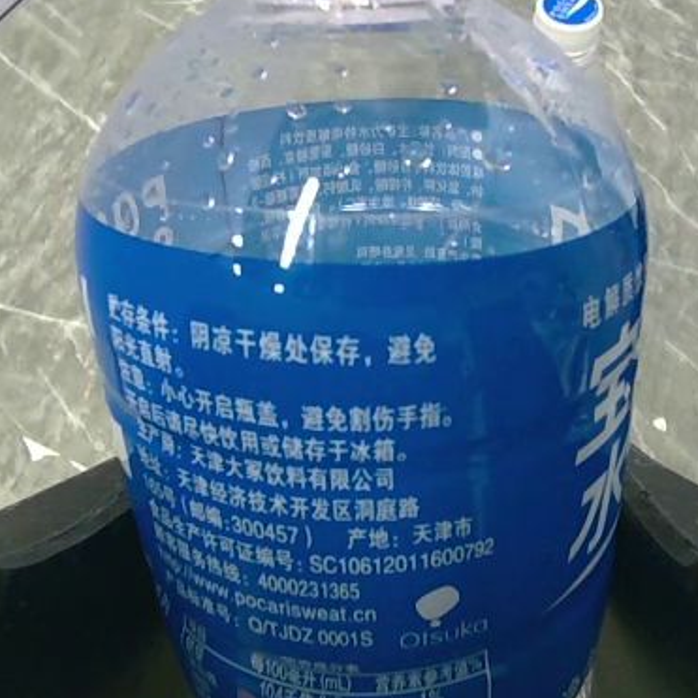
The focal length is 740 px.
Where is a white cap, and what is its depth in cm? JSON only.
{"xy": [569, 14], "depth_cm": 31.9}
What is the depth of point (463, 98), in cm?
7.3
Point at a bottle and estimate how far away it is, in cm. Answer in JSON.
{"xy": [364, 213], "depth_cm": 6.6}
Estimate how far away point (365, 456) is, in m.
0.068
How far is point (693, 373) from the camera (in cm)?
46.9
